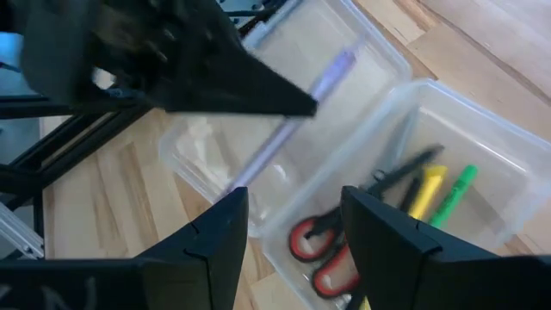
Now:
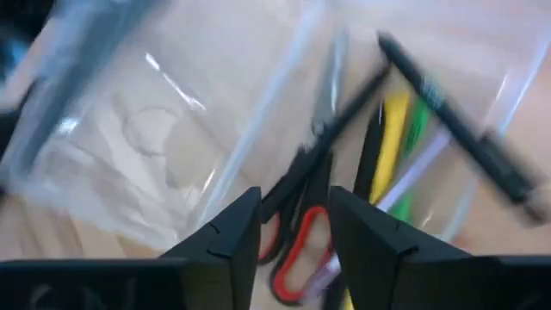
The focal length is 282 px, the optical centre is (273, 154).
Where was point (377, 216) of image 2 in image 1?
on the gripper
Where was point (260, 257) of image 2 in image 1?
[306, 257]
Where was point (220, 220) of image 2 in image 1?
on the gripper
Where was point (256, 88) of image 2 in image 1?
[331, 125]
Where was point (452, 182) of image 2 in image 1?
hidden
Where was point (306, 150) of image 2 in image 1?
[365, 188]
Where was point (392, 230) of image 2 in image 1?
on the gripper
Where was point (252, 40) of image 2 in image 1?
[335, 85]
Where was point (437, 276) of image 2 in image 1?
on the gripper
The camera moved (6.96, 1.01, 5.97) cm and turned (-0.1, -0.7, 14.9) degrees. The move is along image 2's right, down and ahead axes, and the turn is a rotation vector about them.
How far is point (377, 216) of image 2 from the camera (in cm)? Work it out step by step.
Match in image 1: it moves with the camera, so can't triangulate
Estimated depth ≈ 7.8 cm
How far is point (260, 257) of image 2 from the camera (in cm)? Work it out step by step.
Match in image 1: (306, 257)
Lens distortion: small
With the camera's turn undone = (306, 257) rotated by (0.1, 0.7, -14.9) degrees = (335, 244)
Disparity in x = 335 − 260 = 75 px
Pixels from centre = 335 − 273 = 62 px
Depth = (focal length × move right − pixels from centre × move ahead) / disparity = (282 × 6.96 − 62 × 5.97) / 75 = (1962.72 − 370.14) / 75 = 1592.58 / 75 = 21.2 cm
